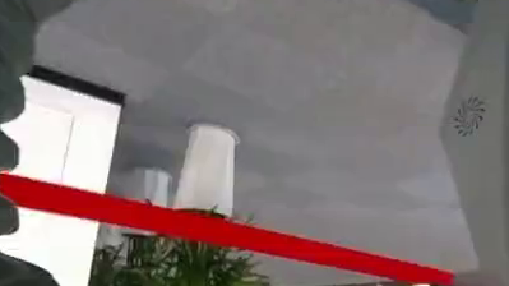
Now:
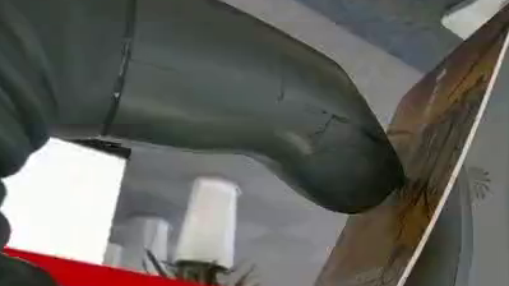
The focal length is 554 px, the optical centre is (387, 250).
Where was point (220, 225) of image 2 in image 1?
[218, 173]
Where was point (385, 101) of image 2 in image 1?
[383, 38]
